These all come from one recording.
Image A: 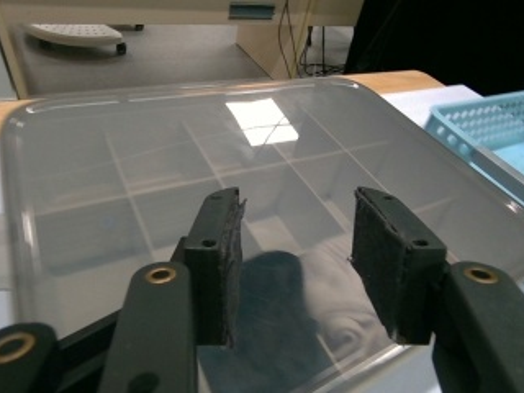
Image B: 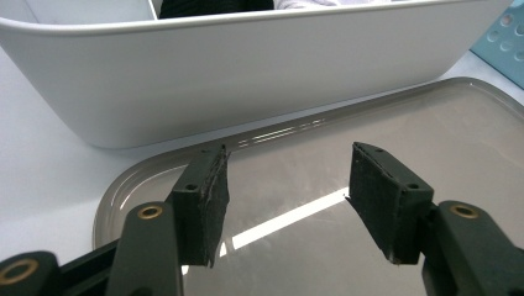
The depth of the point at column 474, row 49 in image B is 268 mm.
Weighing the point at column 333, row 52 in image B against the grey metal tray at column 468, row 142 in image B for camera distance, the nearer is the point at column 333, row 52 in image B.
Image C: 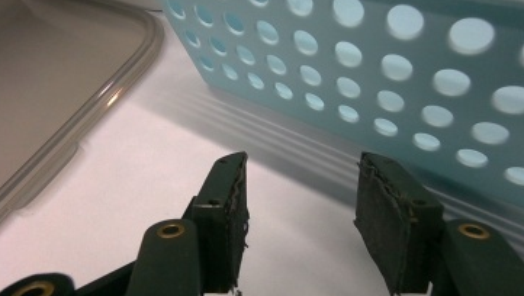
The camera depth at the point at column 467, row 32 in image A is 1148 mm.
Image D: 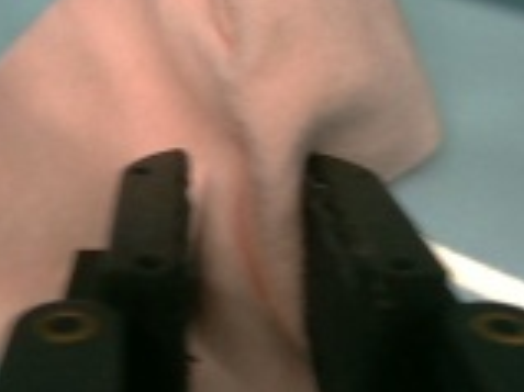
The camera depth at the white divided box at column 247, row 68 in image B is 129 mm.
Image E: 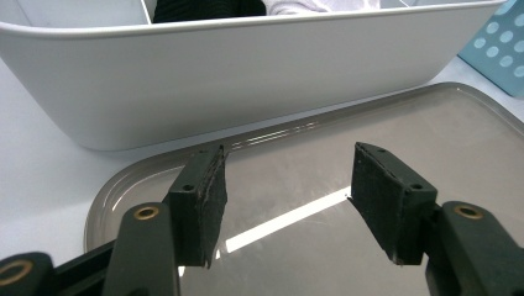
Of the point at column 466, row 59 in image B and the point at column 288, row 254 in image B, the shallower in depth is the point at column 288, row 254 in image B.
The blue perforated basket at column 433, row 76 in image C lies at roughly 84 mm from the camera.
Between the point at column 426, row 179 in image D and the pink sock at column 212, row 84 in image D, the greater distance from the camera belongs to the point at column 426, row 179 in image D.
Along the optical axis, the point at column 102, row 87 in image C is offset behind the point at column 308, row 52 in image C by 89 mm.
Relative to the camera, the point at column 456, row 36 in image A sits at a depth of 1185 mm.
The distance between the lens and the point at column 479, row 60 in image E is 264 mm.
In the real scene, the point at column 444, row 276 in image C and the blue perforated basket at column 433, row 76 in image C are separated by 51 mm, point to point.
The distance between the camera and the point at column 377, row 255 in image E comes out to 137 mm.
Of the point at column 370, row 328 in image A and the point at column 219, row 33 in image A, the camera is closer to the point at column 370, row 328 in image A.
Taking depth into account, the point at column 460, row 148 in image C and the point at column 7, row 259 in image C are 193 mm apart.
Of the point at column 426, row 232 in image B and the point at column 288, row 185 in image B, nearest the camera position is the point at column 426, row 232 in image B.
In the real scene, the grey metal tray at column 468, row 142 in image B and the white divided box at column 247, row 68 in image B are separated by 172 mm, point to point.
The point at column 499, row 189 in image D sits 116 mm from the camera.
